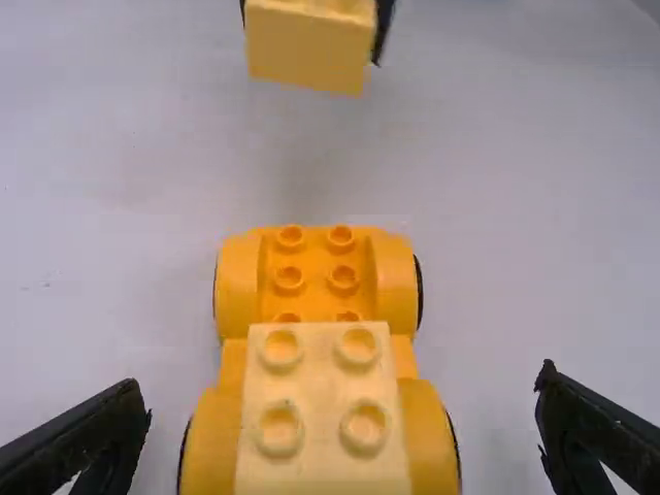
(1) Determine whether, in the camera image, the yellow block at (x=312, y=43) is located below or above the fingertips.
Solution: above
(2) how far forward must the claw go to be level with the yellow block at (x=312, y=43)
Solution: 46 millimeters
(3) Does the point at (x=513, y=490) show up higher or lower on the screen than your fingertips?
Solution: lower
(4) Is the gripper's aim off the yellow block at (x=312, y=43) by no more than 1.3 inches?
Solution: no
